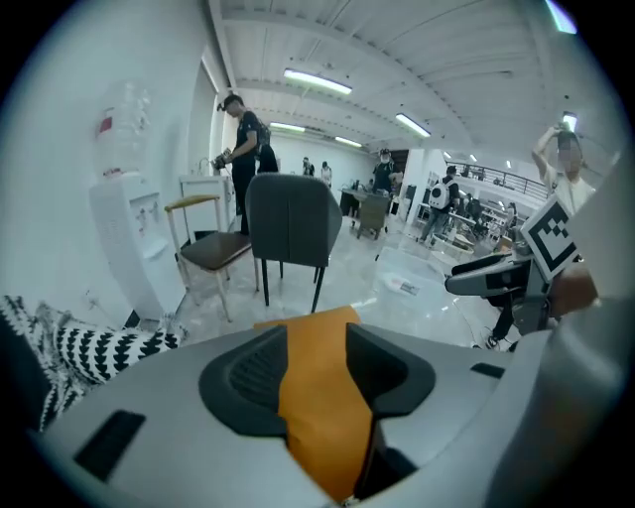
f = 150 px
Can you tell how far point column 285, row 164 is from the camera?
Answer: 543.6 centimeters
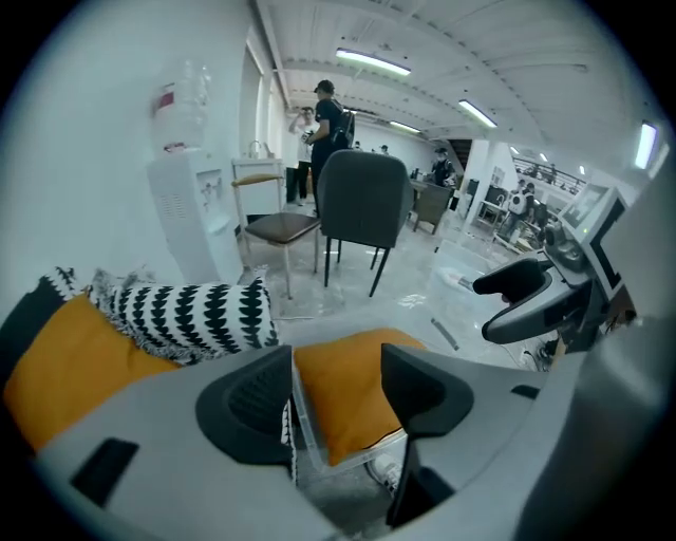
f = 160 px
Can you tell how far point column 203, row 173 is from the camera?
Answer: 57.2 centimeters
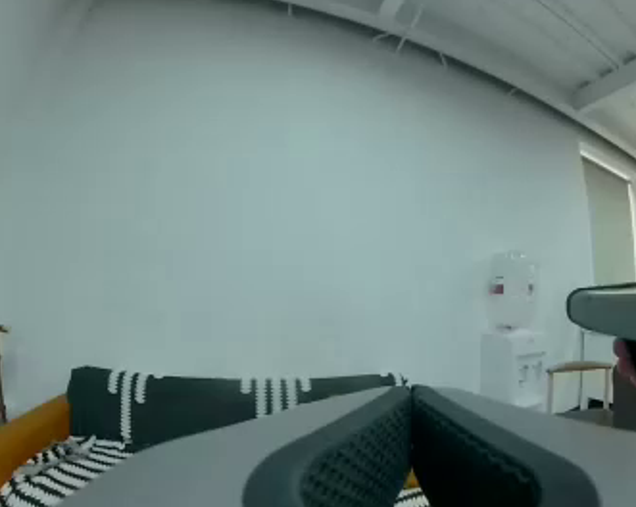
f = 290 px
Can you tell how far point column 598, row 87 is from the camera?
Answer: 160.7 centimeters
